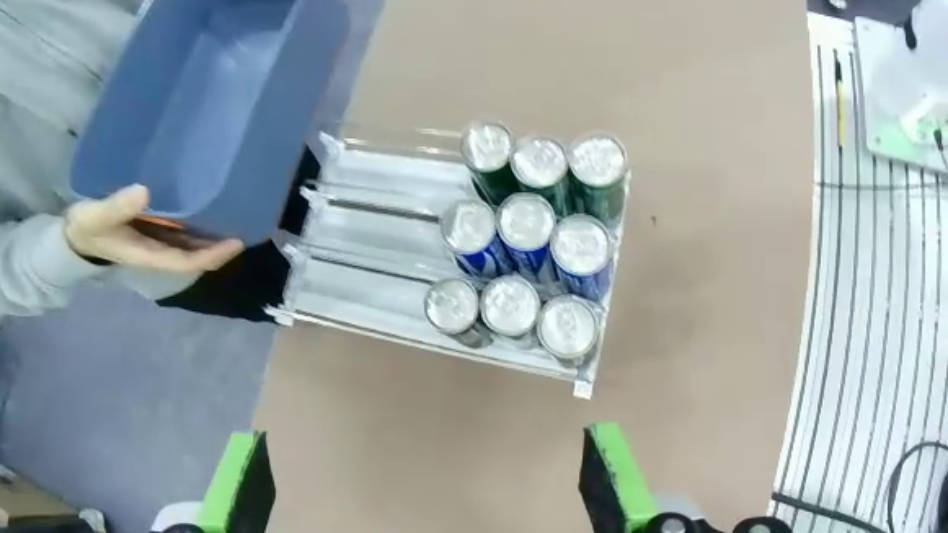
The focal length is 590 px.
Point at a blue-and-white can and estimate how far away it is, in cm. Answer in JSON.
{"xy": [467, 222], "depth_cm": 52.5}
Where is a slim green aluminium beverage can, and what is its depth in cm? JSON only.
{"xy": [598, 157], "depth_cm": 50.6}
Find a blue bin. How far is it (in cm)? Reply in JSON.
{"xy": [203, 116], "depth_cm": 54.9}
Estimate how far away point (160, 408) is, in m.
1.755
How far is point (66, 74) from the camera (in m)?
0.479
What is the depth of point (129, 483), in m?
1.708
